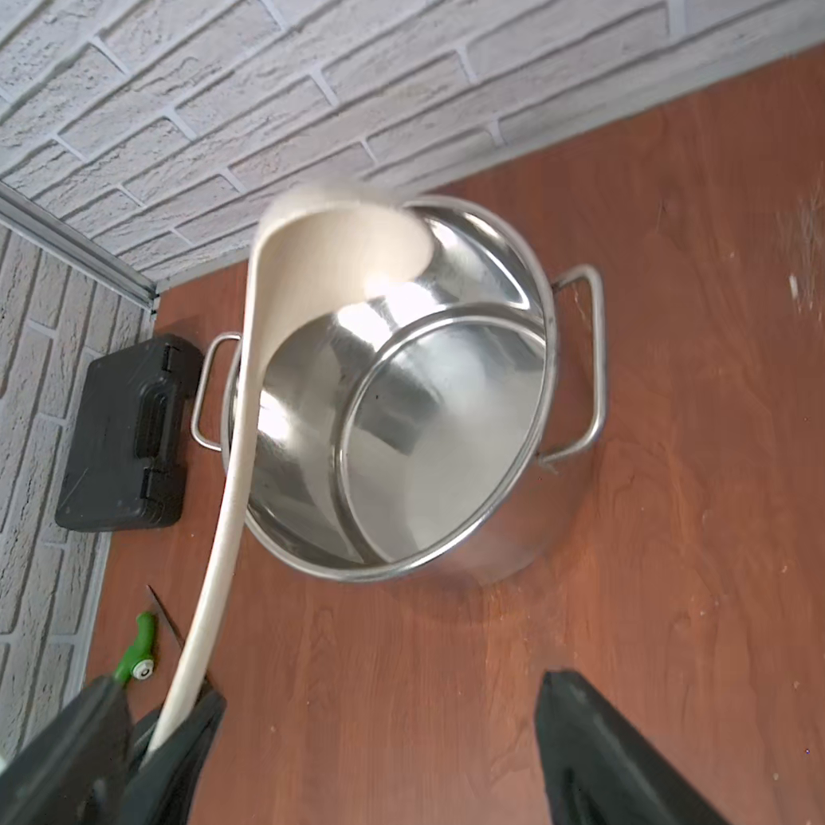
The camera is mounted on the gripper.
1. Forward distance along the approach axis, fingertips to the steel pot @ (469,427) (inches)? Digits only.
14.6
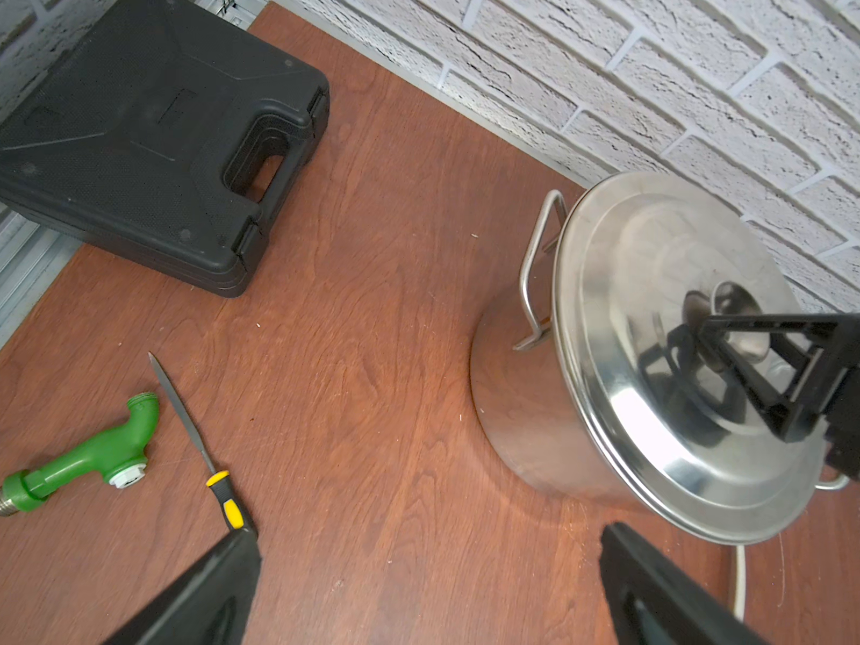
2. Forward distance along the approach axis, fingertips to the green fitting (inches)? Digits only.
5.0
